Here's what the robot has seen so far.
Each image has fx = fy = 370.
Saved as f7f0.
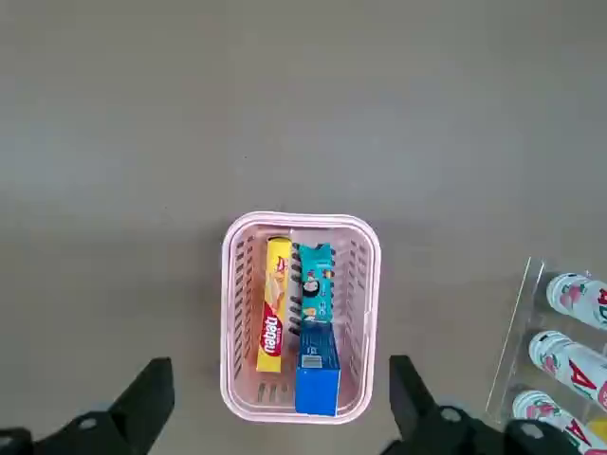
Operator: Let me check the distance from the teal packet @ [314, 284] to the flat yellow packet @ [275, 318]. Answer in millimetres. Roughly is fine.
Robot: roughly 89 mm
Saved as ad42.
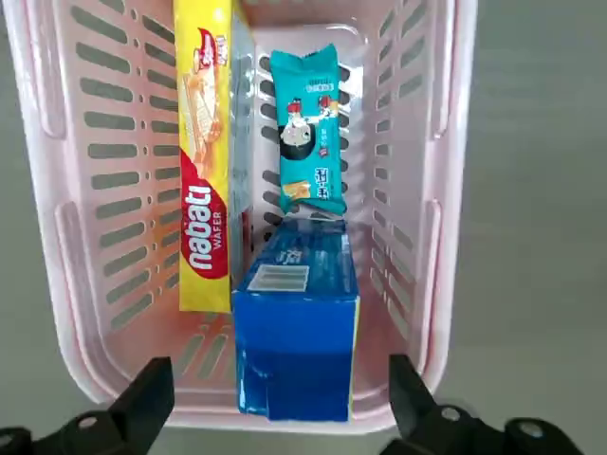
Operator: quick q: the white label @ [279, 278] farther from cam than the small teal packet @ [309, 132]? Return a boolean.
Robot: false
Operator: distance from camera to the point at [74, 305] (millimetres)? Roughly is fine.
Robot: 187 mm or so.
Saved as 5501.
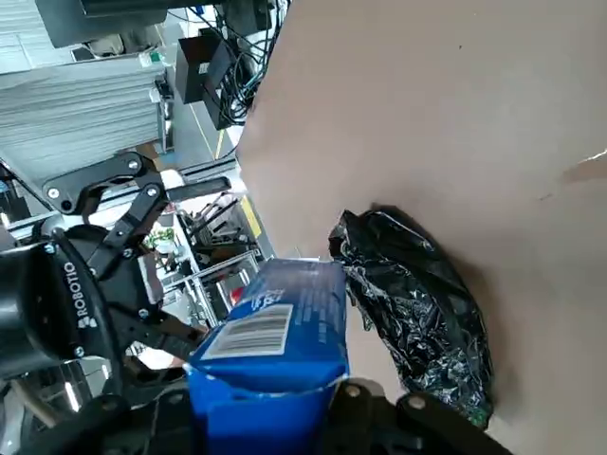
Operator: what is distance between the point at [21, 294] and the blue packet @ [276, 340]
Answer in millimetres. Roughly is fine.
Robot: About 156 mm.
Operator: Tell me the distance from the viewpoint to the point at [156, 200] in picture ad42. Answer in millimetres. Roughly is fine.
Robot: It's about 262 mm away.
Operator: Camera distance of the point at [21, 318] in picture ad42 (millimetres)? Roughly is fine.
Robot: That's 360 mm.
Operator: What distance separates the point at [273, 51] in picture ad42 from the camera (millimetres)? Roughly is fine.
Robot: Maybe 275 mm.
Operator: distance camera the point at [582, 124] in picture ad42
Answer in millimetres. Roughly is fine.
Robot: 294 mm, roughly.
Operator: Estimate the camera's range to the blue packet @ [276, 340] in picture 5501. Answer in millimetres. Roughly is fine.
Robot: The camera is 110 mm from the blue packet @ [276, 340] in picture 5501.
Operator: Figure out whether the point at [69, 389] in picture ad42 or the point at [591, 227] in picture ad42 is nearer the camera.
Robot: The point at [591, 227] in picture ad42 is closer to the camera.
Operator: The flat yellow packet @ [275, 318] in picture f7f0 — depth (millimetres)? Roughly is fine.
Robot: Approximately 525 mm.
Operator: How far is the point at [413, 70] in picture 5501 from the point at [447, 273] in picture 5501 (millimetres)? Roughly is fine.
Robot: Approximately 291 mm.
